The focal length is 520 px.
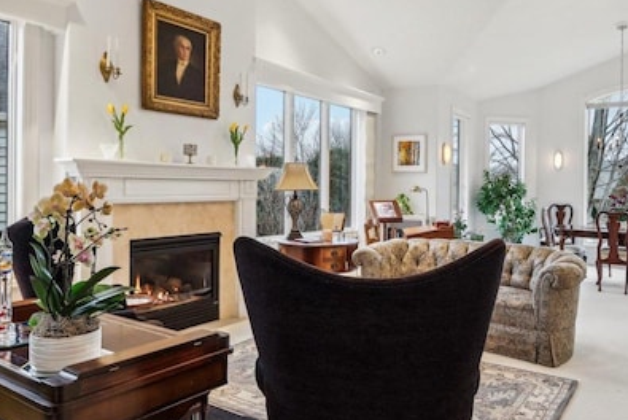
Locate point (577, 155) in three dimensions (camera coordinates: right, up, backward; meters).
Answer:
(4.42, 0.91, -8.24)

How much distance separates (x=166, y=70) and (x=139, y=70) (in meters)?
0.22

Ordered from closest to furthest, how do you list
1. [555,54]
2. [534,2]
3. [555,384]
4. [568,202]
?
[555,384]
[534,2]
[555,54]
[568,202]

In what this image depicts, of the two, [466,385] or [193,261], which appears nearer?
[466,385]

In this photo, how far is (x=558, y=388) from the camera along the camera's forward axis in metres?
3.23

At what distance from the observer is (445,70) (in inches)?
265

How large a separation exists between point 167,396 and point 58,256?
1.86 ft

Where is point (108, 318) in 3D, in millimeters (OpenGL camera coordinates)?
(-852, -456, -2384)

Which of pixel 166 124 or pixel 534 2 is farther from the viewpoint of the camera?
pixel 534 2

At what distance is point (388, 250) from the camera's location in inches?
177

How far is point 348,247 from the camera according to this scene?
17.8 feet

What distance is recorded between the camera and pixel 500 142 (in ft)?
28.8

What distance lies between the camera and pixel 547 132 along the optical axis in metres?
8.52

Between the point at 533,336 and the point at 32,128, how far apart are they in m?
3.85

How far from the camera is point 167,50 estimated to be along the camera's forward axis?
4414 millimetres

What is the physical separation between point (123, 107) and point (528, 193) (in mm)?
6911

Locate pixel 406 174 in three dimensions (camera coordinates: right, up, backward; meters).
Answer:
(1.32, 0.51, -7.27)

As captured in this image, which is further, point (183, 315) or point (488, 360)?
point (183, 315)

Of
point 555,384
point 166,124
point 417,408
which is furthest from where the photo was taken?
point 166,124

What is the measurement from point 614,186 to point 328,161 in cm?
496

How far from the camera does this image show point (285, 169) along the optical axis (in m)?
5.10

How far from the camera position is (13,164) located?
12.7 feet

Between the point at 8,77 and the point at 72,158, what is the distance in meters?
0.72
